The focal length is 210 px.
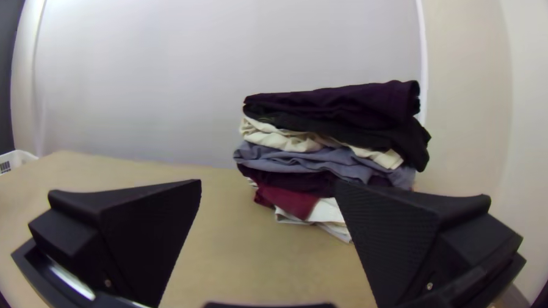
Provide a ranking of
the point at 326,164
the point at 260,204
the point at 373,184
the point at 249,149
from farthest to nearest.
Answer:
the point at 260,204 → the point at 249,149 → the point at 326,164 → the point at 373,184

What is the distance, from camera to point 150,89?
0.589 metres

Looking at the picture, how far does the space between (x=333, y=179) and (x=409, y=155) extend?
0.115 metres

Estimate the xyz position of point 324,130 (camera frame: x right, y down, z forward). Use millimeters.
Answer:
(70, -33, 286)

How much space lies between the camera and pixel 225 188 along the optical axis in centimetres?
46.6

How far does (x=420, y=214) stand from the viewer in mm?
48

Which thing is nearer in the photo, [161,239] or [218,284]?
[161,239]

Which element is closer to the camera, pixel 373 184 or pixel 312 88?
pixel 373 184

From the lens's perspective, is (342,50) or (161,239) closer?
(161,239)

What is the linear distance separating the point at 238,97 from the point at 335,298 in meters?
0.563

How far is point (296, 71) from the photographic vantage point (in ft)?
1.930

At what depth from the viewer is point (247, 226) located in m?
0.332

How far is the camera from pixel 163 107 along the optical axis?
608 millimetres

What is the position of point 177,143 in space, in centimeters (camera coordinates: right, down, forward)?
(-31.9, -3.1, 64.0)

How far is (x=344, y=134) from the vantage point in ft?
0.888

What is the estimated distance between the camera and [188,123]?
0.624 m

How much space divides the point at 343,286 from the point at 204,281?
166 millimetres

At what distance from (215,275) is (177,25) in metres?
0.684

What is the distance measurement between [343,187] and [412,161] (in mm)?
217

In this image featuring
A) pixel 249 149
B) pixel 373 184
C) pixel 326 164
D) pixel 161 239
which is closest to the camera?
pixel 161 239

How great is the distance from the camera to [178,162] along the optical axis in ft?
2.157

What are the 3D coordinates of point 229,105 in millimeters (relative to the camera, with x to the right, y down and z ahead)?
(-134, -145, 613)

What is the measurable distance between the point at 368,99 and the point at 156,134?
64.9 cm
